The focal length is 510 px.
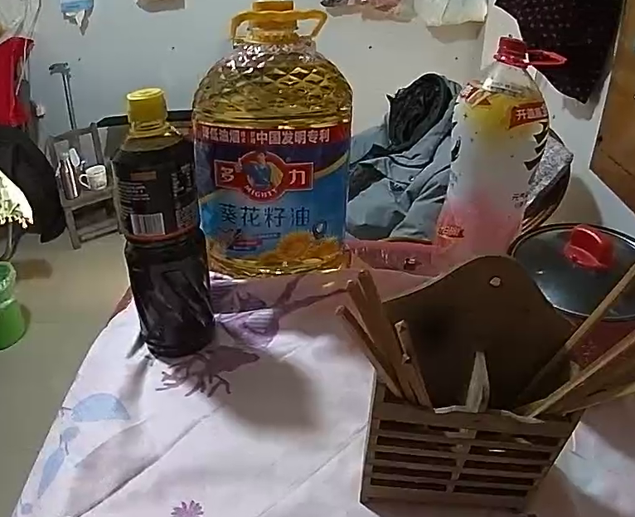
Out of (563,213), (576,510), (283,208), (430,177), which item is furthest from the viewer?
(563,213)

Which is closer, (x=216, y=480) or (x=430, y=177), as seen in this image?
(x=216, y=480)

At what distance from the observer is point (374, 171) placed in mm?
1132

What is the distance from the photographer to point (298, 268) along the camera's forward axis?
0.557m

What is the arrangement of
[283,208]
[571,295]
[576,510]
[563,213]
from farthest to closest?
[563,213] > [283,208] > [571,295] > [576,510]

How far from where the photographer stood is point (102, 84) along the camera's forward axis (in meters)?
2.388

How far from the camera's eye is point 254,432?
42.8cm

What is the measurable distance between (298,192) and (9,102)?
228.0 centimetres

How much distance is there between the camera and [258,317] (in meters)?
0.552

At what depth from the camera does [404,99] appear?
1.277 m

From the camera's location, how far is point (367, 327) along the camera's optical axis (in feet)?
0.900

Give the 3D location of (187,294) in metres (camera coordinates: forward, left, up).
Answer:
(0.482, 0.125, -0.032)

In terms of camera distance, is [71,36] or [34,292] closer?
[34,292]

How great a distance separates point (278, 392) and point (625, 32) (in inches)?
45.34

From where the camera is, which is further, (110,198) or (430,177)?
(110,198)

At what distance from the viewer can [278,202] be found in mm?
514

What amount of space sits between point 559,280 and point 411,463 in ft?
0.734

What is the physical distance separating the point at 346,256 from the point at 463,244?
0.136 m

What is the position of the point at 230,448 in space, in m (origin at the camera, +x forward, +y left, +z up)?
(0.412, 0.076, -0.162)

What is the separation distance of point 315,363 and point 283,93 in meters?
0.268

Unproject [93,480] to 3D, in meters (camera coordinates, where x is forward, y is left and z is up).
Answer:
(0.365, 0.189, -0.177)

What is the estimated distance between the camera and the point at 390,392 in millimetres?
316

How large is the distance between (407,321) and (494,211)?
0.829 feet
